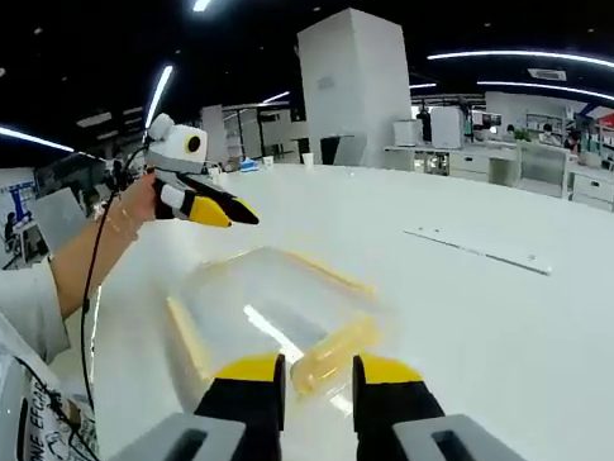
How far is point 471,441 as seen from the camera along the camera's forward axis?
0.135ft

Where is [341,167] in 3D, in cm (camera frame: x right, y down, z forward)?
(18.3, -33.9, 140.9)

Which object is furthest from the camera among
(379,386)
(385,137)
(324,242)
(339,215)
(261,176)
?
(385,137)

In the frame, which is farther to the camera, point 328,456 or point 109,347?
point 109,347

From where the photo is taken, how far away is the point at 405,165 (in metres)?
3.146

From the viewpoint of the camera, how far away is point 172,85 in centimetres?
406.9

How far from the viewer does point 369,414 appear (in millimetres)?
64

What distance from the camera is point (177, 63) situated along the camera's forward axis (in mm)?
3363

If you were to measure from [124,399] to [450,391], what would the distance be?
312 mm

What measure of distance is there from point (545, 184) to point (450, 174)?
36.25 inches

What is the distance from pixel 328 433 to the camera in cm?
15.9

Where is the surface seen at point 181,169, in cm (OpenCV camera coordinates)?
(-17.9, -8.8, 34.5)

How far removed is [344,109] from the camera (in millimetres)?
2942

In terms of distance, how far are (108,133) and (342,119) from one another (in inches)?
209.85

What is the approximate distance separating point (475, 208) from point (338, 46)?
3.021 m

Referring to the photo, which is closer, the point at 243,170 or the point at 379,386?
the point at 379,386

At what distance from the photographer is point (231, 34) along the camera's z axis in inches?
114.77

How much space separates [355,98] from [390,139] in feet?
2.230

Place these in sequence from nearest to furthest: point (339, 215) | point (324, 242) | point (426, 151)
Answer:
1. point (324, 242)
2. point (339, 215)
3. point (426, 151)

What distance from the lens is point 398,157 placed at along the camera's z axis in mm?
3079

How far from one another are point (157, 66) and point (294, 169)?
11.963 feet

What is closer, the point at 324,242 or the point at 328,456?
the point at 328,456

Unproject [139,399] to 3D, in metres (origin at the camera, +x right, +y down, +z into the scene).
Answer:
(-0.171, 0.166, 0.188)
